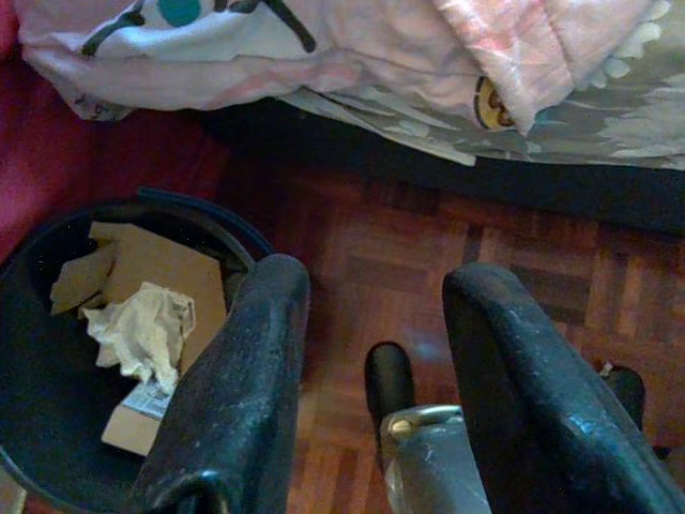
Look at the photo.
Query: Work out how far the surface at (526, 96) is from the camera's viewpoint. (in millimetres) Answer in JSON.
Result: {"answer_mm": 294}
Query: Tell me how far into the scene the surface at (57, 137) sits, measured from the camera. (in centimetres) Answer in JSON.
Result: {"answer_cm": 39.4}
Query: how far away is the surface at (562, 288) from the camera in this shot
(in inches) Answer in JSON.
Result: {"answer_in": 26.6}
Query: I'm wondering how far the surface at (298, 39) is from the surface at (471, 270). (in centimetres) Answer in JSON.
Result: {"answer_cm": 28.3}
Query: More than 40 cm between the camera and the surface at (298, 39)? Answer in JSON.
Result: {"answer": false}
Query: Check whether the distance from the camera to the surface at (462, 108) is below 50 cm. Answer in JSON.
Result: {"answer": true}
